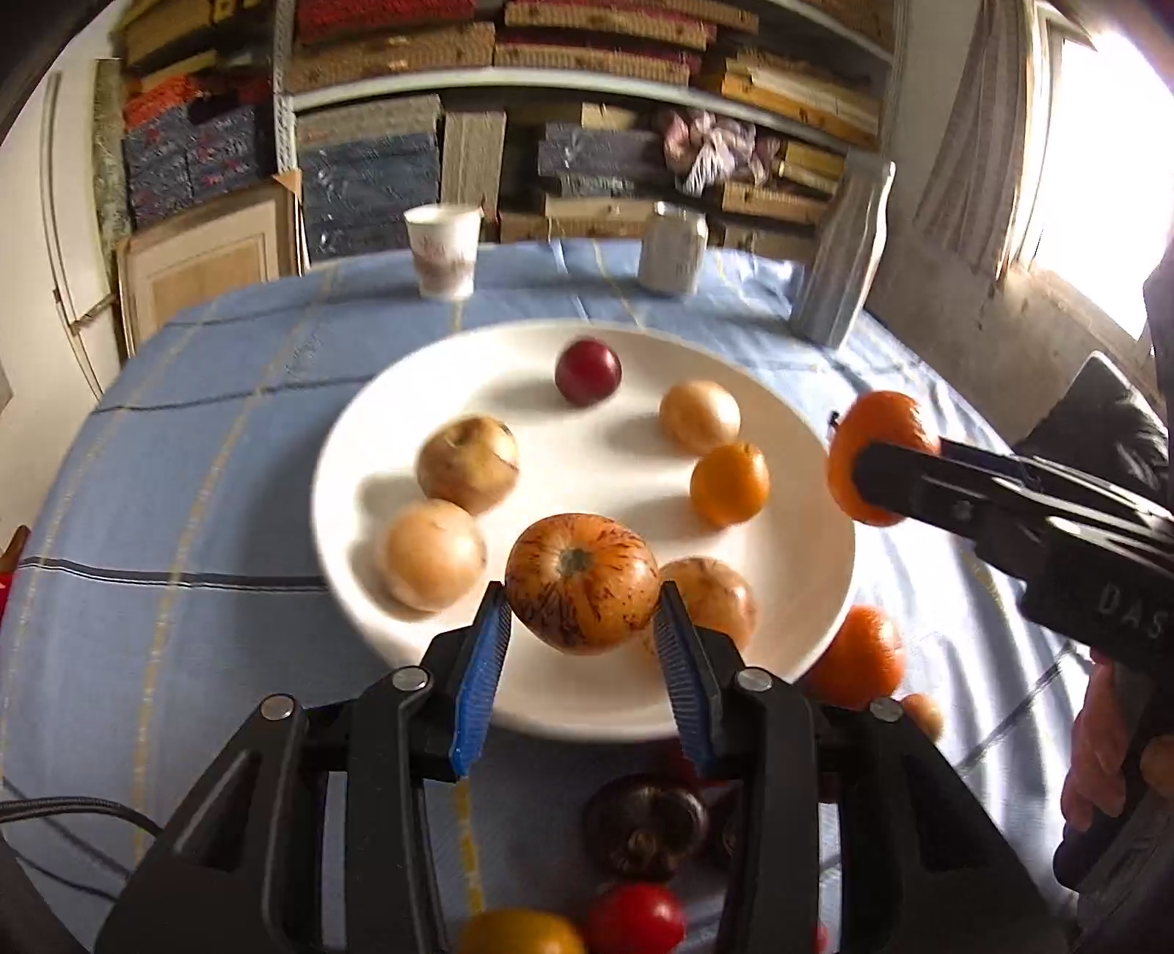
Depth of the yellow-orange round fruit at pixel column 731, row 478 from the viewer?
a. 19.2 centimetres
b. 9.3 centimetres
a. 19.2 centimetres
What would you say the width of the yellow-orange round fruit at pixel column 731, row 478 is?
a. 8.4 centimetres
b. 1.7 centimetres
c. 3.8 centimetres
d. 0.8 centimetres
c. 3.8 centimetres
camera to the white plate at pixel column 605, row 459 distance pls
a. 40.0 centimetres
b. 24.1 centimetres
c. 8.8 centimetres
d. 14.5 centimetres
b. 24.1 centimetres
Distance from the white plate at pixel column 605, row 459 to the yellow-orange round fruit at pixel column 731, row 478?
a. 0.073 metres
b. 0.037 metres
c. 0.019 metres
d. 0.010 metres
a. 0.073 metres
